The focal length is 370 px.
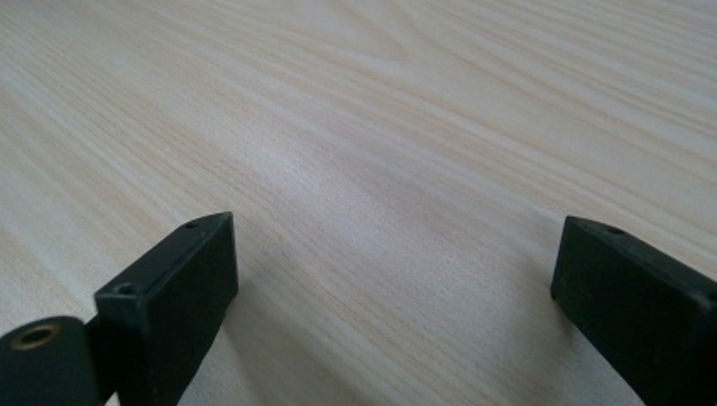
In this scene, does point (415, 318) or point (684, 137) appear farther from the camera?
point (684, 137)

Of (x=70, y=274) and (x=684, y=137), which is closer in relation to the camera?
(x=70, y=274)

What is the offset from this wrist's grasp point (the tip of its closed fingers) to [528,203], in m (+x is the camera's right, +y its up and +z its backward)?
(0.044, 0.006, -0.002)

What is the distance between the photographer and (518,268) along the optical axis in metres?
0.105

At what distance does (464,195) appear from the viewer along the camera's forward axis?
0.380 feet

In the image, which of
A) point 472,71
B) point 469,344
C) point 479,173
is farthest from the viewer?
point 472,71

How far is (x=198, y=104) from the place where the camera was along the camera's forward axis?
0.133 metres

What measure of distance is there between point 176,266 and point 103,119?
98 mm

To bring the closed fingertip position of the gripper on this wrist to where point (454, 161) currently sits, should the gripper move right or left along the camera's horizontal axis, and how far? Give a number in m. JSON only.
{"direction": "right", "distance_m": 0.023}

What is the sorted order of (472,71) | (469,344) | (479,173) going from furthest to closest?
(472,71)
(479,173)
(469,344)

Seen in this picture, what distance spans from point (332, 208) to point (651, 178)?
0.104 metres

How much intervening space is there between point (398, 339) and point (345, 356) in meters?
0.014

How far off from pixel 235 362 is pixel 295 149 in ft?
0.220

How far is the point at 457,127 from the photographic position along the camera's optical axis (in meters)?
0.128

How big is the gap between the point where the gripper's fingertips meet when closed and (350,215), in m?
0.011

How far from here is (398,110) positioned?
132 millimetres

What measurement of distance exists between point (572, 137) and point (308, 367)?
0.113 meters

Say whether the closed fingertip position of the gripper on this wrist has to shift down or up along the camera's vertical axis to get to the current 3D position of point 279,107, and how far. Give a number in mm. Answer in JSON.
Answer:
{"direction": "up", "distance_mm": 41}

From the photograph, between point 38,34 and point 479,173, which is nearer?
point 479,173

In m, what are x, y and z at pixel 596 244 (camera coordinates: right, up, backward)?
(0.048, -0.008, -0.073)

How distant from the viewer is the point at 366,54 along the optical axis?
0.146 meters

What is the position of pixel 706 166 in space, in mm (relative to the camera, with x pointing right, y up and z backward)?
(115, 12, -121)

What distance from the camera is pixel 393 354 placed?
0.094 meters

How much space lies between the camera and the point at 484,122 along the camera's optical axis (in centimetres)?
13.0

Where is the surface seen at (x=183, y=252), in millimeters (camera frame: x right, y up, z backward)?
(-31, -9, -66)

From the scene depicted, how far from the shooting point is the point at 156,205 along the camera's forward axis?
11.4 cm

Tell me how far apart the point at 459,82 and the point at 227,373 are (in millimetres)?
123
